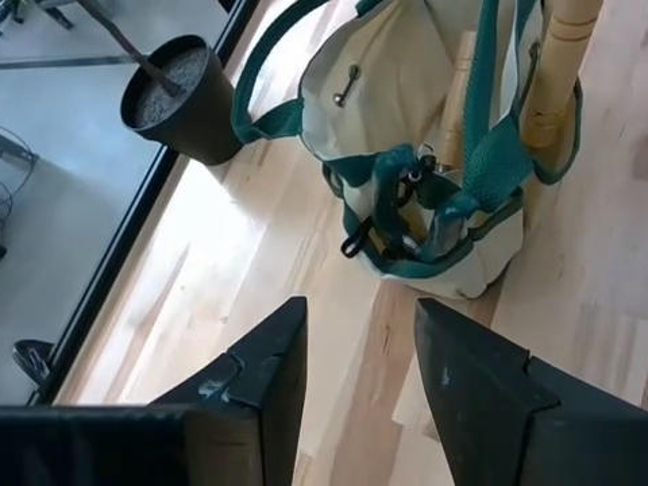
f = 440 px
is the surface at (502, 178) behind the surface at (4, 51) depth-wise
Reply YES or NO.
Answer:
NO
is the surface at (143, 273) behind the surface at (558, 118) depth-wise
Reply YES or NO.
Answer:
YES
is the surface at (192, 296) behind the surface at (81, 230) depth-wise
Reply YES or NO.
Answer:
NO
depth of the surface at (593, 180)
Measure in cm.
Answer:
31.8
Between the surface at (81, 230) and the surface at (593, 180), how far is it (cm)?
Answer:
230.1
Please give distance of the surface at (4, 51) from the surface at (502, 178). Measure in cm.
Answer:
447.9
